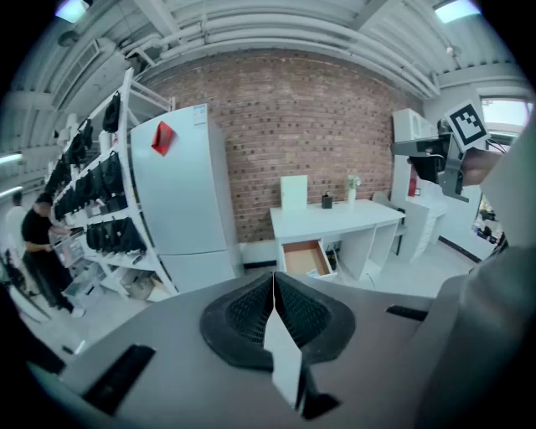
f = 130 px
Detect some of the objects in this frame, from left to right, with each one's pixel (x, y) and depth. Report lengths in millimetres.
- white refrigerator: [183, 194], 609 mm
- white flower vase: [352, 192], 1174 mm
- white desk: [367, 230], 945 mm

